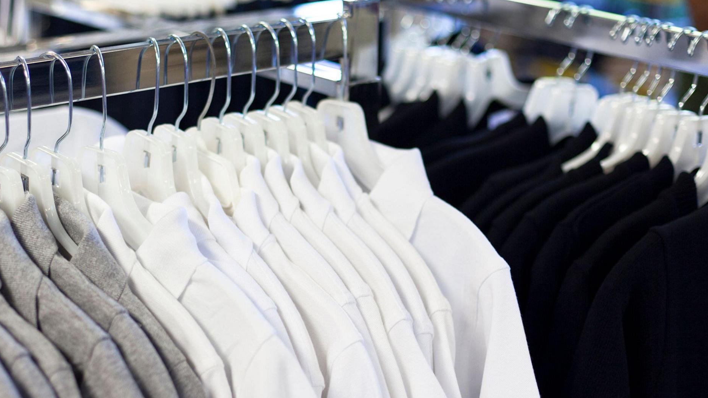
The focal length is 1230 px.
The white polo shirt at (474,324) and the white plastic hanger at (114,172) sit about 395 mm from each other.
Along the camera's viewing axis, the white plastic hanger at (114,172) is 1137 mm out.
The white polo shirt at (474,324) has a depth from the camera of 1239 mm.
